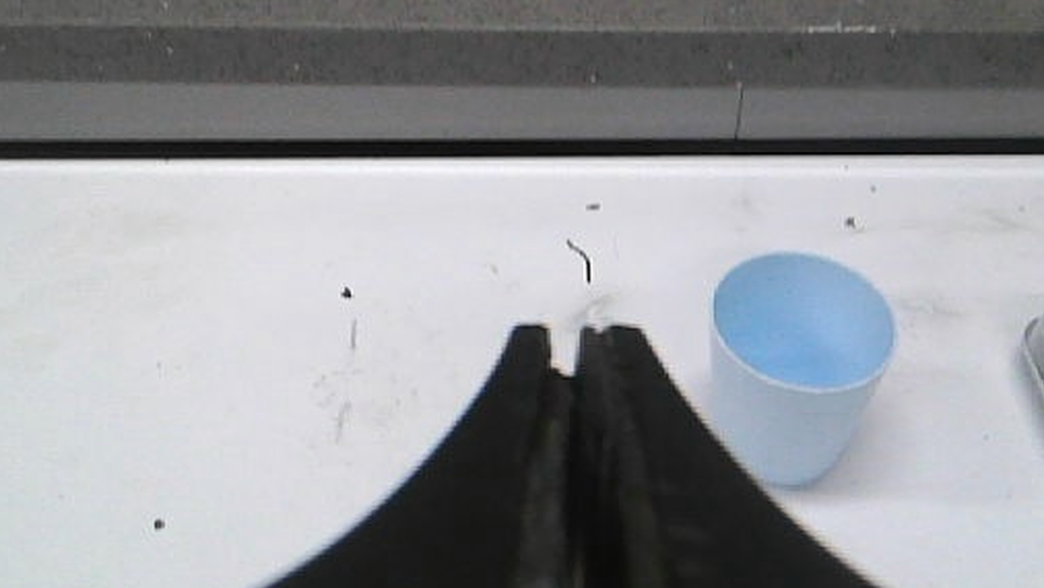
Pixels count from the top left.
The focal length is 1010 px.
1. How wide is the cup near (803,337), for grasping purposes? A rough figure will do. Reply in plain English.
Looks like 7 centimeters.
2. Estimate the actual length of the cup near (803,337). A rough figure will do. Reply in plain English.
My estimate is 10 centimeters.
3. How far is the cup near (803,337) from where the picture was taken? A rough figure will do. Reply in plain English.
It's roughly 47 centimeters from the lens.
